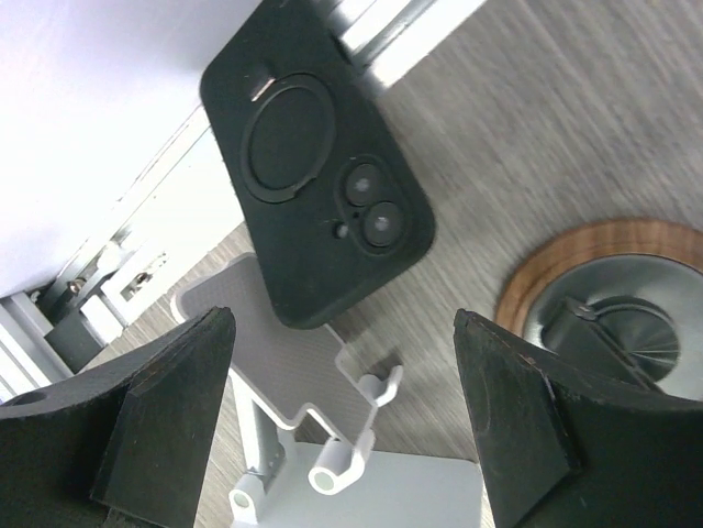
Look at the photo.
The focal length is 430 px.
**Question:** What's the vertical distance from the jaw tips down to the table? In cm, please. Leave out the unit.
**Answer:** 5.1

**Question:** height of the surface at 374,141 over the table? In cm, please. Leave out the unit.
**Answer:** 2.1

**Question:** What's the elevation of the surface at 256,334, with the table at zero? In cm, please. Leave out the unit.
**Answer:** 4.3

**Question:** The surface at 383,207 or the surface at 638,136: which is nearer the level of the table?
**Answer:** surface at 638,136

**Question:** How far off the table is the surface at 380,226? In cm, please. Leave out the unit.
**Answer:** 3.6

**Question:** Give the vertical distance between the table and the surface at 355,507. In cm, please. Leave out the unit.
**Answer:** 3.7

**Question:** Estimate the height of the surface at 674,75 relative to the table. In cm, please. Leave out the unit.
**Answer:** 0.0

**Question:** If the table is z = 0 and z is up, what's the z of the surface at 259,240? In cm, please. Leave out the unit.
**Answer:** 2.3

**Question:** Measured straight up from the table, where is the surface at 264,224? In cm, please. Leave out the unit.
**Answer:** 2.1

